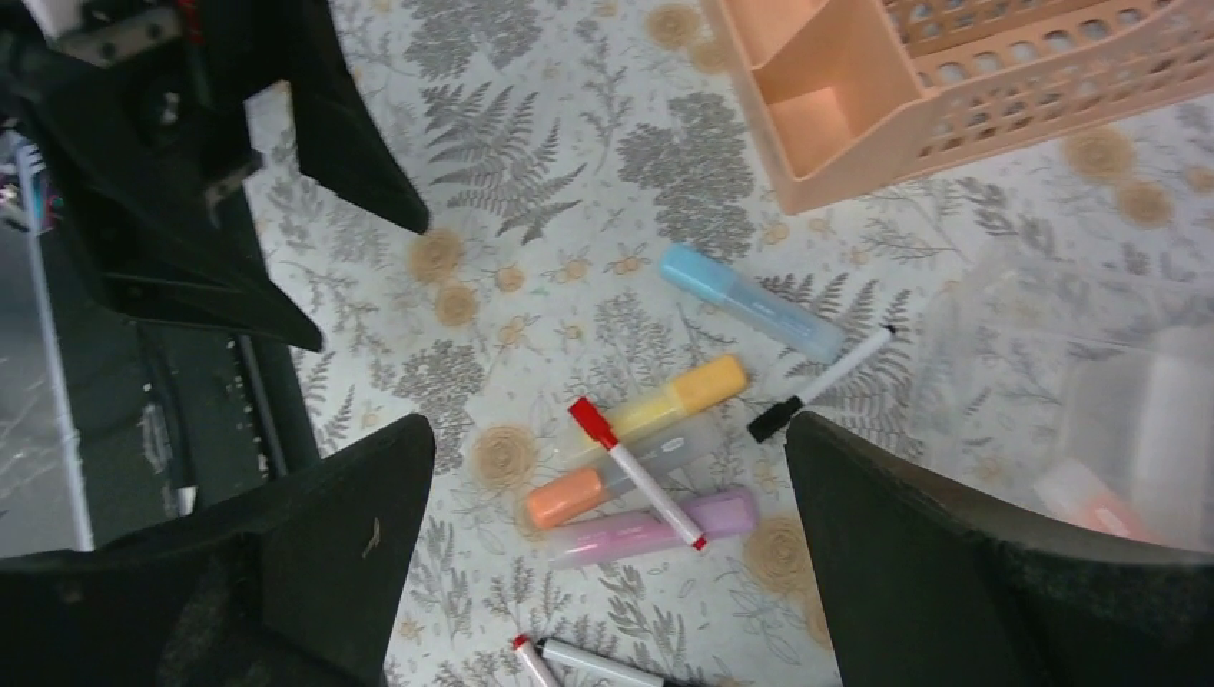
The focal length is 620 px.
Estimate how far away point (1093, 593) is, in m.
0.054
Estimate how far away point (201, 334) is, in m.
0.425
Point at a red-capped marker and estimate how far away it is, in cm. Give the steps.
Pixel: (596, 428)
Edge pixels: (575, 402), (701, 548)
Span in pixels = √((701 - 575)² + (548 - 402)²) = 193 px
Physical span ≈ 10.4 cm
Depth = focal length · physical span / span in pixels = 620 · 10.4 / 193 = 33.4 cm
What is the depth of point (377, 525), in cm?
11.3
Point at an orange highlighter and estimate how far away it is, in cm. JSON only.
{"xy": [715, 382], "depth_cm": 35.4}
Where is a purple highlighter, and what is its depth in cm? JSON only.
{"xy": [613, 537], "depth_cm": 34.1}
